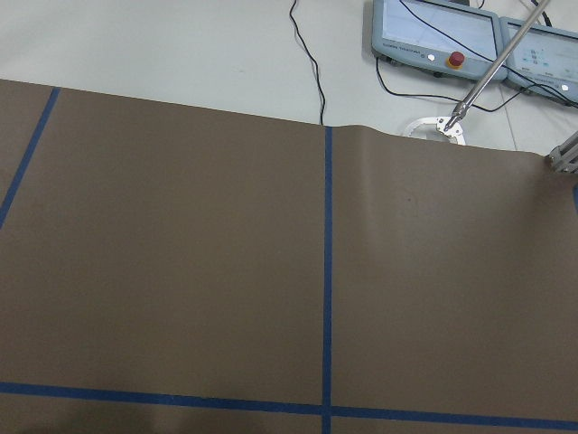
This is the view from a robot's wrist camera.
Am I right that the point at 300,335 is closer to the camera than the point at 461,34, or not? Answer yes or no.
Yes.
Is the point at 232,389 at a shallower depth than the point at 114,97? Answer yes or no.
Yes.
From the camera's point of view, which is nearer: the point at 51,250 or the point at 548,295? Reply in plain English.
Should be the point at 51,250.
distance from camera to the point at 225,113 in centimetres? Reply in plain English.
62.4 cm from the camera.
